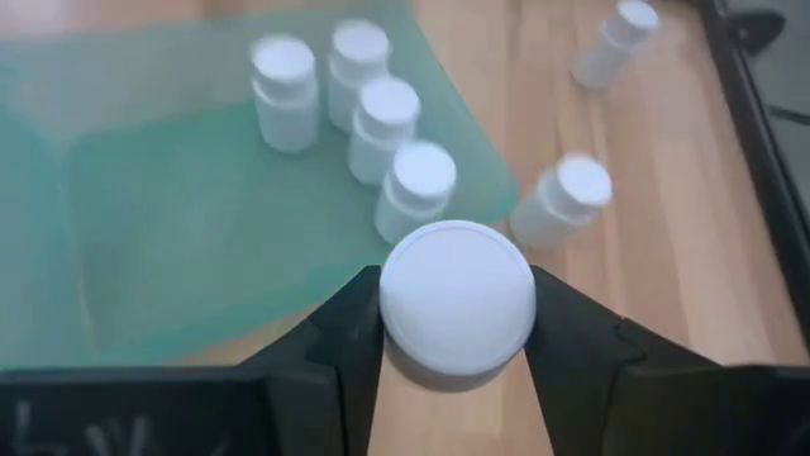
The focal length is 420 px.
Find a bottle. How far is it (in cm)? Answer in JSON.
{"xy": [558, 208], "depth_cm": 25.9}
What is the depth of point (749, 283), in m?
0.331
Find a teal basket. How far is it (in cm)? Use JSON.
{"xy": [184, 234], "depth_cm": 26.0}
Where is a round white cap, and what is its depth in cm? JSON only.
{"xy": [457, 279], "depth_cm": 9.4}
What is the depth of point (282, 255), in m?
0.267
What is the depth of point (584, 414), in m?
0.071
